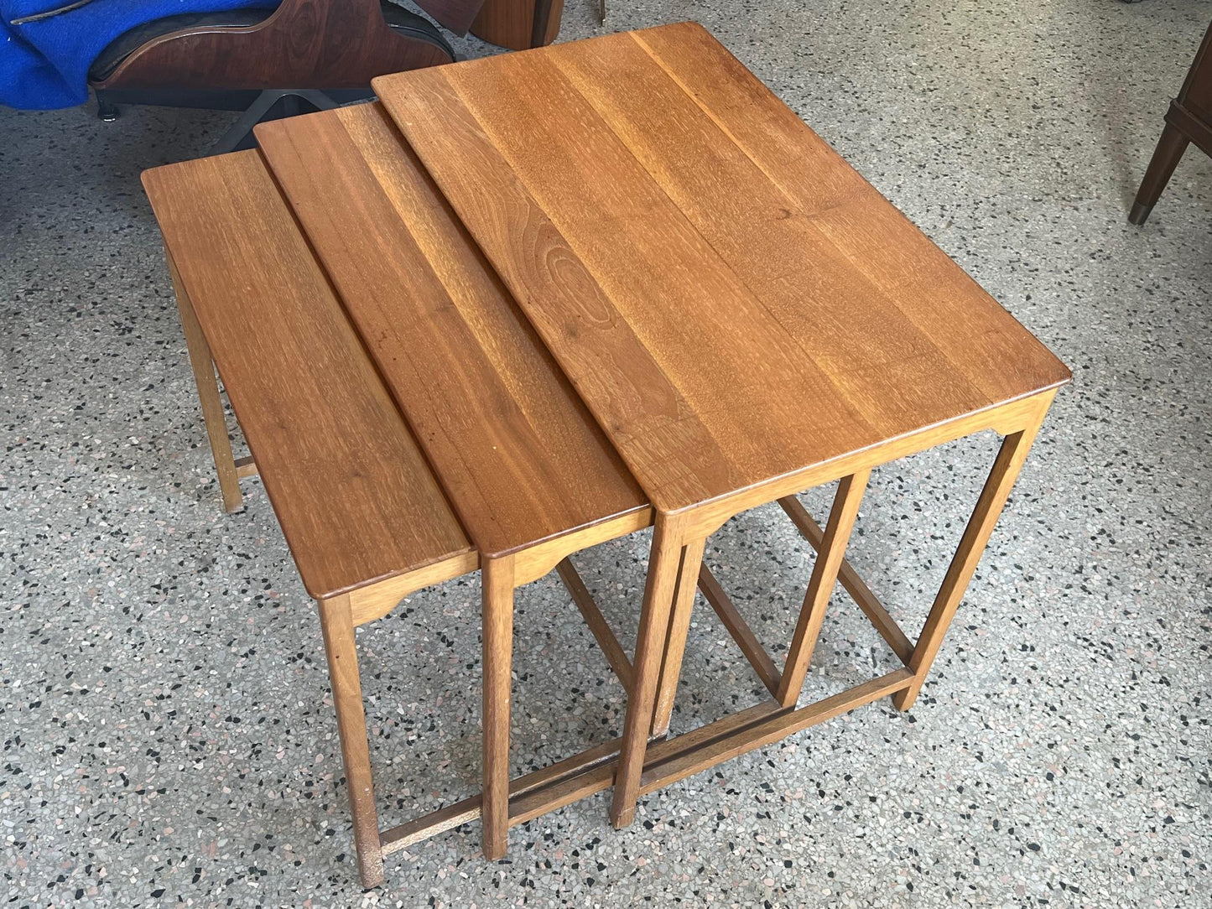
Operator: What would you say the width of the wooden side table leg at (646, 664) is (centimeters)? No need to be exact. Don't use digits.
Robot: three centimetres
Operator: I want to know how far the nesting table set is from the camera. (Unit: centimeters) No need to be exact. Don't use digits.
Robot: one hundred ninety-eight centimetres
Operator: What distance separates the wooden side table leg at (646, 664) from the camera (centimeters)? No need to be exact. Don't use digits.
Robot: two hundred five centimetres
